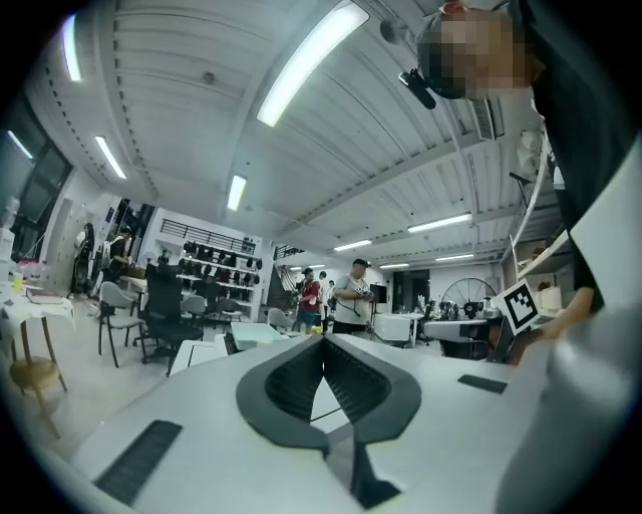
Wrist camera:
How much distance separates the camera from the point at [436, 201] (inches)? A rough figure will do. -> 94in.
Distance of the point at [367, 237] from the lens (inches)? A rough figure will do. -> 174in.
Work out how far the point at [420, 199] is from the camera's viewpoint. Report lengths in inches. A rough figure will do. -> 96in.
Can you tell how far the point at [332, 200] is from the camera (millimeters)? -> 2944mm.
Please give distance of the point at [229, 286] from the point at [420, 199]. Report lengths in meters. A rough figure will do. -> 4.59m.
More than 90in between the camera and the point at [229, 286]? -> Yes.
